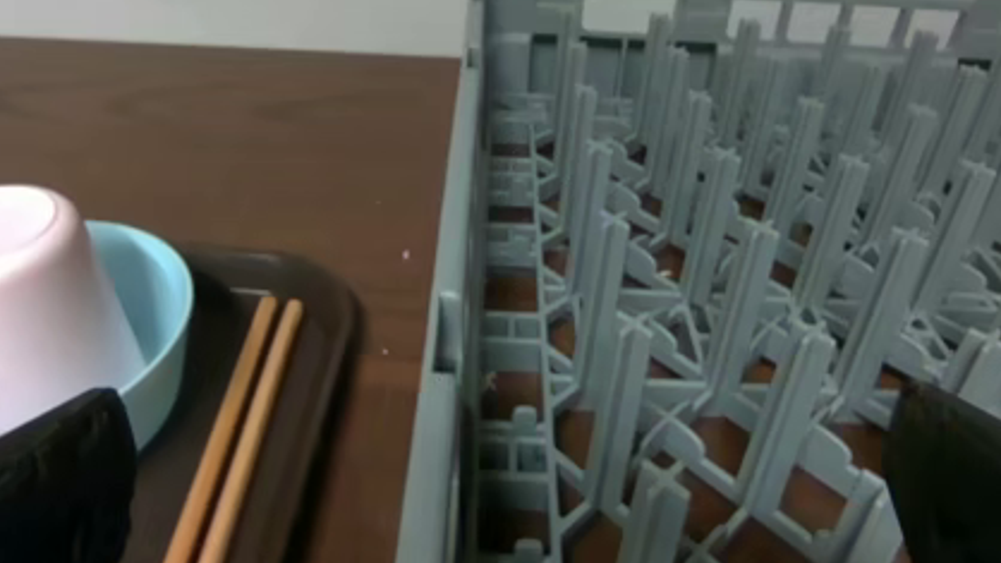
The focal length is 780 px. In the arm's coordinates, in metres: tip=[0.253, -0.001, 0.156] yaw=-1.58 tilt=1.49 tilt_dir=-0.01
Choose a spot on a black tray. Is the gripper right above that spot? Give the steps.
Black tray: pixel (240, 276)
Where the gripper would land: below the picture
Gap right in the picture ≈ -0.117 m
Gap up in the picture ≈ 0.229 m
Picture right, in the arm's axes = (cos(yaw), sin(yaw)) = (cos(-1.58), sin(-1.58)) = (-0.009, -1.000)
Picture up, in the arm's axes = (-sin(yaw), cos(yaw)) = (1.000, -0.009)
Move = gap right × picture right + gap up × picture up = -0.117 × (-0.009, -1.000) + 0.229 × (1.000, -0.009) = (0.230, 0.115) m
Goal = tip + move = (0.253, -0.001) + (0.230, 0.115) = (0.483, 0.114) m
Distance to move = √(0.230² + 0.115²) = 0.257 m
Lined up (within 0.02 m)? 0.257 ≥ 0.02, so no
